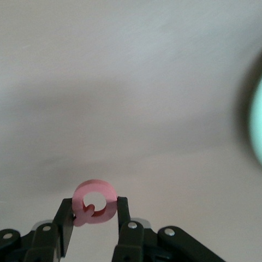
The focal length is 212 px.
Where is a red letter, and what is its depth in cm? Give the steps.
Location: (94, 186)
Opposite edges: (72, 204), (117, 199)
Span in pixels = sqrt((117 - 72)**2 + (204 - 199)**2) = 45 px
Real span ~ 3.1 cm
Distance from the camera = focal length * real span / span in pixels = 212 * 3.1 / 45 = 14.6 cm
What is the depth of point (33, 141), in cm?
25.7
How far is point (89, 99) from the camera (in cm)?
24.4
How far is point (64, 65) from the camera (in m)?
0.23
